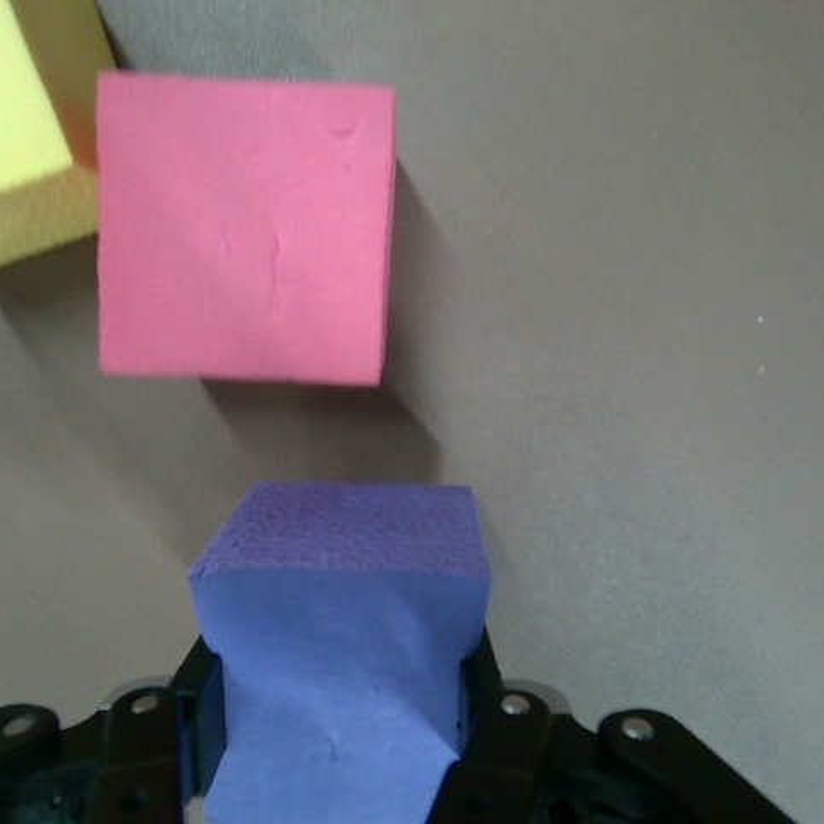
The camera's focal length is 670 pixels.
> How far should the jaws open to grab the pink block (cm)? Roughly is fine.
6 cm.
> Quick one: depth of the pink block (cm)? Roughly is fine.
13 cm.
